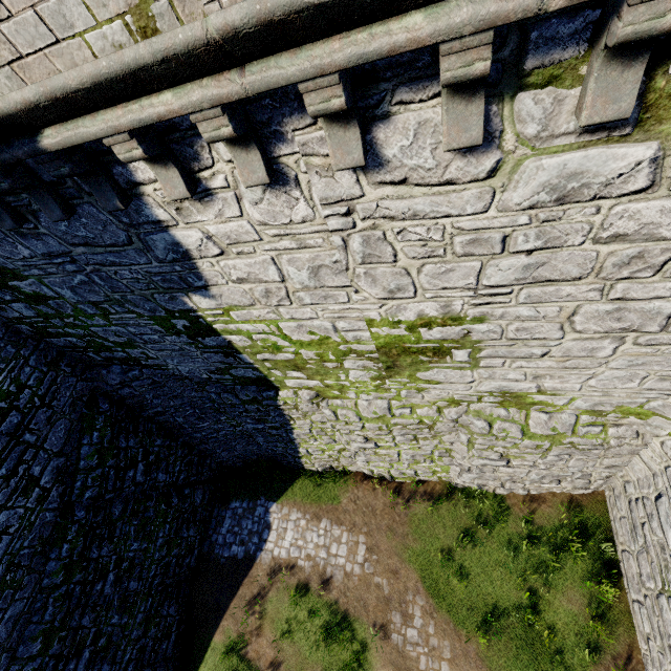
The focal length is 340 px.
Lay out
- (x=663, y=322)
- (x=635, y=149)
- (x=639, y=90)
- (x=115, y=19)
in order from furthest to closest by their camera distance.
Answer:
(x=663, y=322), (x=635, y=149), (x=639, y=90), (x=115, y=19)

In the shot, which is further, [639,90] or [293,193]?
[293,193]

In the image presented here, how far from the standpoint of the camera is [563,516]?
10.5 m

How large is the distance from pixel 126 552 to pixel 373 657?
8.46 meters

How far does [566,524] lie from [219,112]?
13607 millimetres

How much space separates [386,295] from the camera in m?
5.07

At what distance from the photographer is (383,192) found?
11.7ft

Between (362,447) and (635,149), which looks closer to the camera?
(635,149)

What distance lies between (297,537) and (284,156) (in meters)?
13.0

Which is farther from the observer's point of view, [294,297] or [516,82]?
[294,297]

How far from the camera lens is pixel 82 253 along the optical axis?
5.36 metres

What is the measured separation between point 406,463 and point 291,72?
1129 cm

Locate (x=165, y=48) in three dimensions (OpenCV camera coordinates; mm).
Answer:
(-1138, -1915, 2240)

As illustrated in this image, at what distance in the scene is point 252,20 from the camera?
2.04m

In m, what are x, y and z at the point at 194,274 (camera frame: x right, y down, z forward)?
(-2.26, -0.98, 5.38)

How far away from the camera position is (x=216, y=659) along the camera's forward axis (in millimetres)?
11375

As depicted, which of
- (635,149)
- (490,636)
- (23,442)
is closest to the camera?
(635,149)

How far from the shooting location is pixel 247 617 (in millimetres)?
11617

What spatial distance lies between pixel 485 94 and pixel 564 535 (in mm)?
12571

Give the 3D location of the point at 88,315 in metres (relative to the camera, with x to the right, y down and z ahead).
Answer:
(-5.38, -0.45, 7.31)

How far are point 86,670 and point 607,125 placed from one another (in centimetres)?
1614

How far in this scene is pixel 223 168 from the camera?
361 centimetres

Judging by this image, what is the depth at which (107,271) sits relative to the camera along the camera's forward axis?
224 inches
